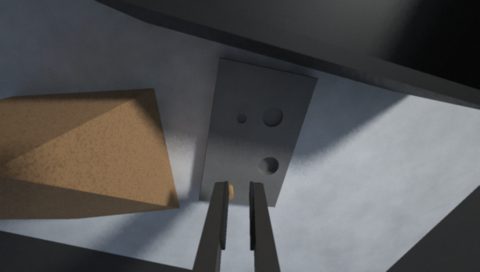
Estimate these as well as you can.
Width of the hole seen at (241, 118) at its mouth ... 0.007 m
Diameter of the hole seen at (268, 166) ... 0.018 m
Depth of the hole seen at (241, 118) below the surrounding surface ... 0.003 m
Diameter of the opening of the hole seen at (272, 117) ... 0.016 m
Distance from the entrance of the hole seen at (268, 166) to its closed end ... 0.007 m
